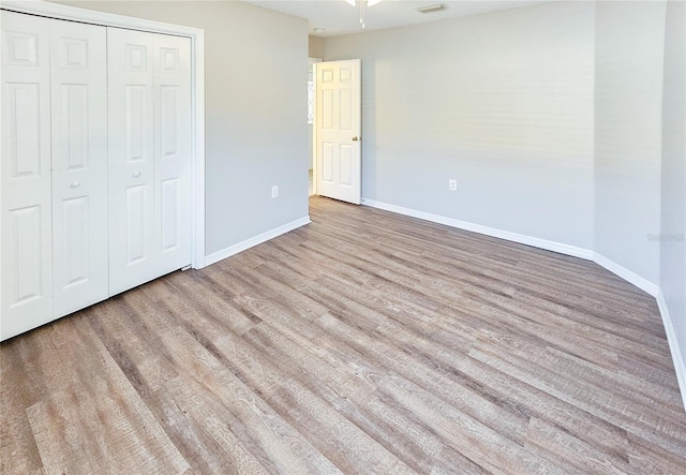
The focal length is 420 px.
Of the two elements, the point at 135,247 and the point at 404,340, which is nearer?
the point at 404,340

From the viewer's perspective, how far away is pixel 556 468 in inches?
62.2

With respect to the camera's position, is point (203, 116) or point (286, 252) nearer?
point (203, 116)

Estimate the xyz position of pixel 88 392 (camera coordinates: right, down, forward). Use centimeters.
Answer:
(-119, 73, 195)

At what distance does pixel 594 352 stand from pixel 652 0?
97.2 inches

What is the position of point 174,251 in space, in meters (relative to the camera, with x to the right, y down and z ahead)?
(-1.35, 0.11, 3.34)

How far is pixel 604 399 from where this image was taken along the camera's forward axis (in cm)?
197

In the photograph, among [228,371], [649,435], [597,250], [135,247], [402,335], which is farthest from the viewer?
[597,250]

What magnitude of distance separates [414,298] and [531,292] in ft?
3.02

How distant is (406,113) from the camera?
5.06 meters

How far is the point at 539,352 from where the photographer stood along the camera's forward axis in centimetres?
237

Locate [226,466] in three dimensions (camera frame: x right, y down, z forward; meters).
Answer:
(-0.44, 0.86, 1.57)

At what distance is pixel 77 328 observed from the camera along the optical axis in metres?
2.51

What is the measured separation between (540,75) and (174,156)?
332 centimetres

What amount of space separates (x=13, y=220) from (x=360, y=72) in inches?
165

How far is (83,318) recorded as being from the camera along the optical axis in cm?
262

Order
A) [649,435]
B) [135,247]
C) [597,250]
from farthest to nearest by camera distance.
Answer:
[597,250], [135,247], [649,435]

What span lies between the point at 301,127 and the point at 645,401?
3.72 meters

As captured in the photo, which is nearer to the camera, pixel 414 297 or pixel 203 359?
pixel 203 359

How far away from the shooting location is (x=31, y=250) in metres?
2.41

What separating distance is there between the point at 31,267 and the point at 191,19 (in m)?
2.05

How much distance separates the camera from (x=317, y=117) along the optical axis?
600 cm

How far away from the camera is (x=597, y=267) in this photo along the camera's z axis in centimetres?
365
